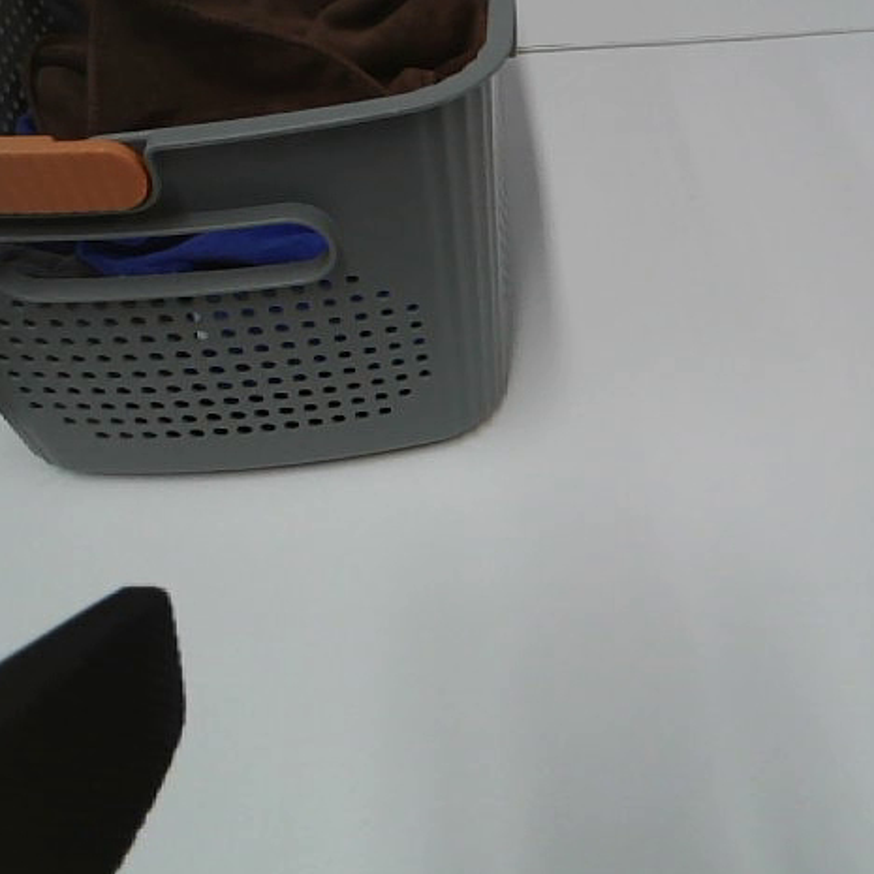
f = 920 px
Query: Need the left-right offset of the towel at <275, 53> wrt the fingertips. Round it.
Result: 0.13 metres left
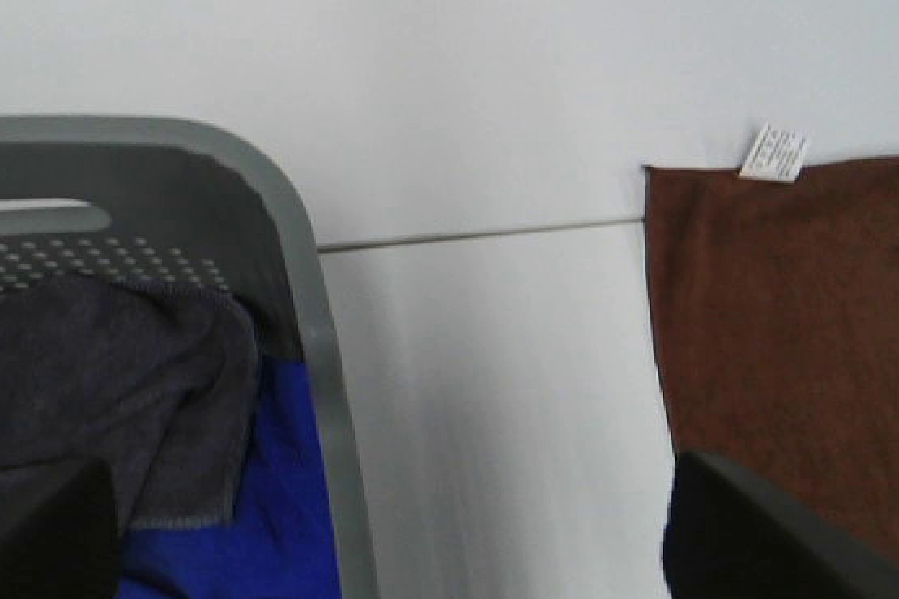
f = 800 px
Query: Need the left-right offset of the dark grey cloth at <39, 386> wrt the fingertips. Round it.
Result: 0.14 metres left
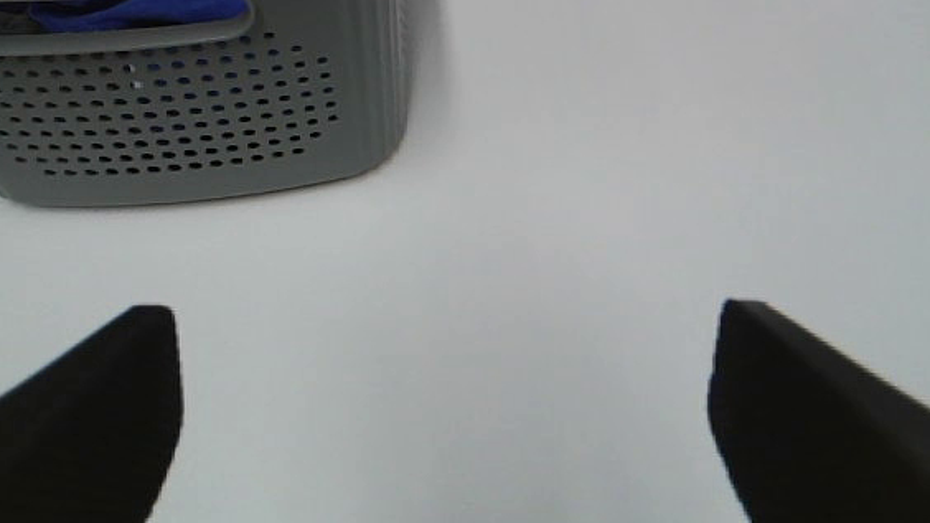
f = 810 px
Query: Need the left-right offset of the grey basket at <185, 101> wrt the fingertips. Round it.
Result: 0.12 metres left
